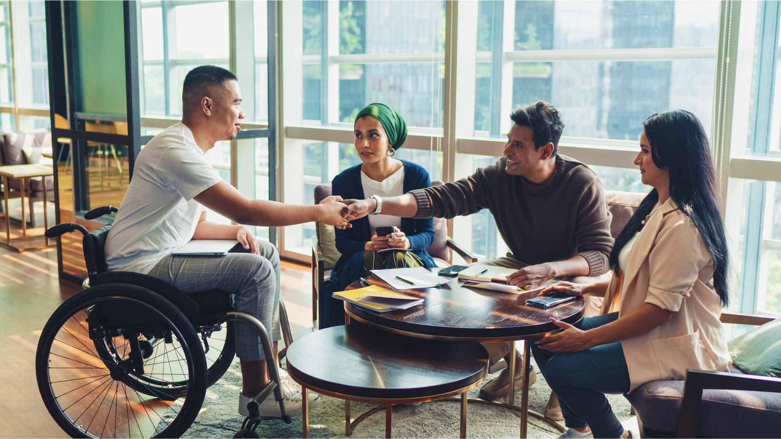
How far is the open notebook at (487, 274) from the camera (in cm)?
220.5
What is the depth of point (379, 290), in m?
1.892
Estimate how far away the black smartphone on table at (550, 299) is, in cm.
191.9
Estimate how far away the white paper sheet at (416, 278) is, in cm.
216.4
